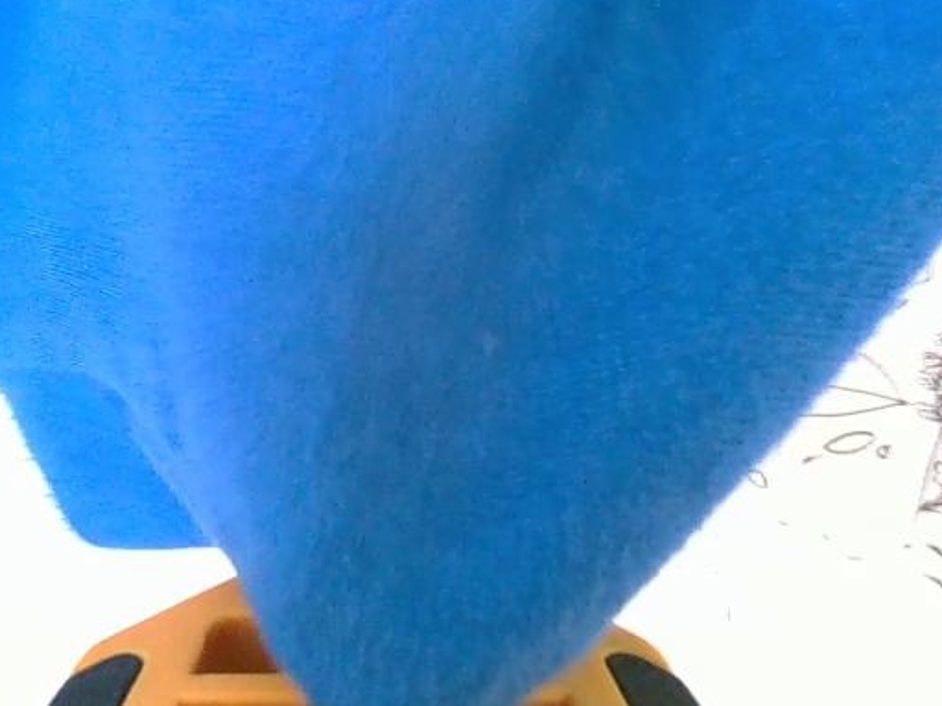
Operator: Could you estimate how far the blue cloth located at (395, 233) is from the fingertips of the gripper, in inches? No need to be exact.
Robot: 2
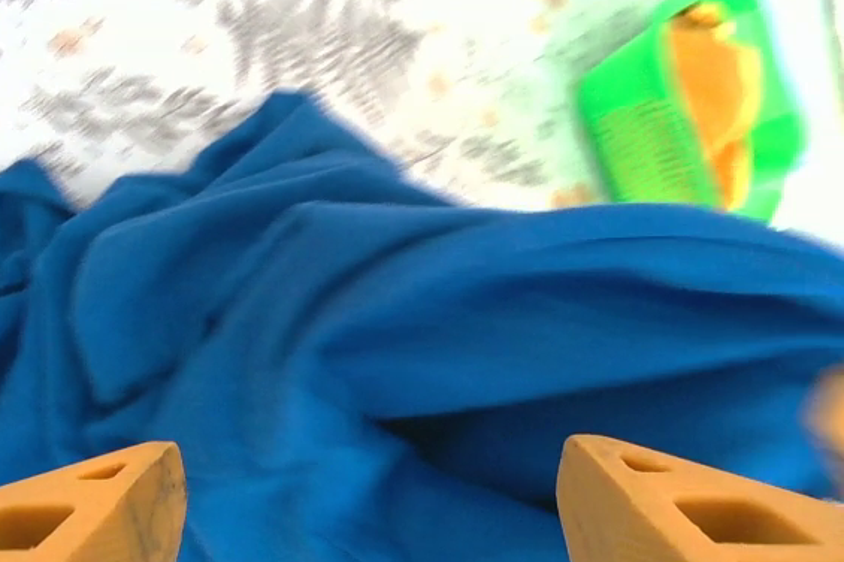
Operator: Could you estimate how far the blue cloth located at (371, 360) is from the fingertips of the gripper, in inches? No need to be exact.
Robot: 3
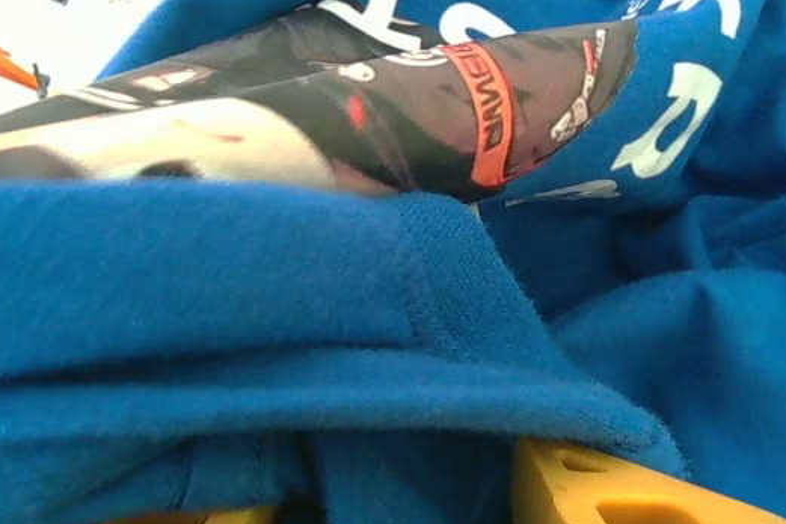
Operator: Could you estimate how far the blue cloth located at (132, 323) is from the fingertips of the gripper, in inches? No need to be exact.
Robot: 2
